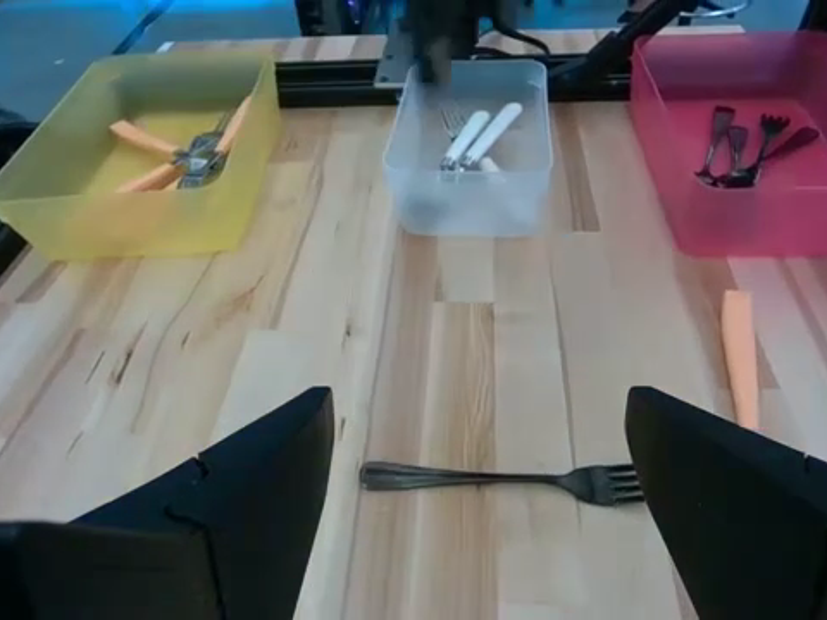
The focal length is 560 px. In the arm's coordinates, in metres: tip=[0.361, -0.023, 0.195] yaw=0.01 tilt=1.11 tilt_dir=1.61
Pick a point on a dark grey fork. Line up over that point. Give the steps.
Dark grey fork: at (502, 477)
Going straight down, the gripper lands: below the picture
Gap right in the picture ≈ 0.021 m
Gap up in the picture ≈ 0.090 m
Picture right, in the arm's axes = (cos(yaw), sin(yaw)) = (cos(0.01), sin(0.01)) = (1.000, 0.010)
Picture up, in the arm's axes = (-sin(yaw), cos(yaw)) = (-0.010, 1.000)
Move = gap right × picture right + gap up × picture up = 0.021 × (1.000, 0.010) + 0.090 × (-0.010, 1.000) = (0.020, 0.090) m
New position = tip + move = (0.361, -0.023) + (0.020, 0.090) = (0.381, 0.067) m
Distance to move = √(0.020² + 0.090²) = 0.092 m
Lined up before the move (within 0.02 m)? 0.092 ≥ 0.02, so no
